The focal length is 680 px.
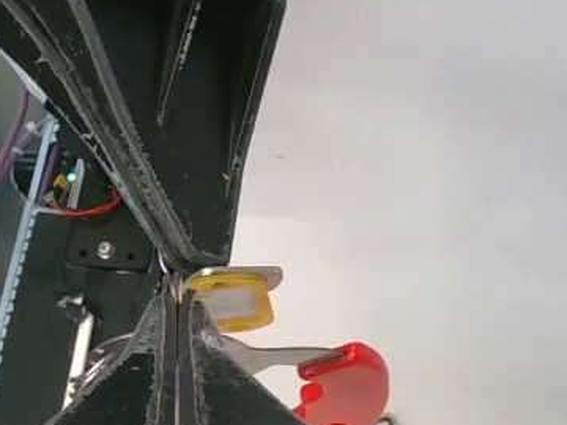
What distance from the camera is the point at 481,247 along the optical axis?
21.87 inches

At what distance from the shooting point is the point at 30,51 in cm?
17.2

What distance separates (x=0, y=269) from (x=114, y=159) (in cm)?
42.4

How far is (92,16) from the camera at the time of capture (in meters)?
0.17

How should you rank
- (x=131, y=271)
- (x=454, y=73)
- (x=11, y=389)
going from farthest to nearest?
(x=454, y=73) > (x=131, y=271) > (x=11, y=389)

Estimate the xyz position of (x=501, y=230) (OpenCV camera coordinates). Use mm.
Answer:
(168, 15, 562)

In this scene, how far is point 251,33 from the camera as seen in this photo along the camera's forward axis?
0.19 m

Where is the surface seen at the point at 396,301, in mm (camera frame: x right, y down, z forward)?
(83, 68, 535)

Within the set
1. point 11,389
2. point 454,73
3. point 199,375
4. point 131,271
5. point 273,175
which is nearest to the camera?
point 199,375

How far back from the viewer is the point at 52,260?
54.3cm

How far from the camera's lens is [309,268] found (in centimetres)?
54.7

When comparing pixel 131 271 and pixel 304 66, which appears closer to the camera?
pixel 131 271

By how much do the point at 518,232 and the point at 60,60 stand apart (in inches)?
18.22

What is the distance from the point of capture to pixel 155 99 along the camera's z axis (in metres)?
0.17

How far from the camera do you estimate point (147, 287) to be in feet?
1.75

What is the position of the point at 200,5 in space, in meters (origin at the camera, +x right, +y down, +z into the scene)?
(-0.023, -0.056, 0.183)

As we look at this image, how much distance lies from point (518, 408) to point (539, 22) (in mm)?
351

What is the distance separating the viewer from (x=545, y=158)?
0.59 meters

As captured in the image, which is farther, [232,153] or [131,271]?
[131,271]

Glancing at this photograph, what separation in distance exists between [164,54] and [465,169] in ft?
1.47

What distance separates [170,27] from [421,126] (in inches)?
17.80

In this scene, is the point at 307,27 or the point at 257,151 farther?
the point at 307,27

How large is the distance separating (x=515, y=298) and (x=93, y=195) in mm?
344
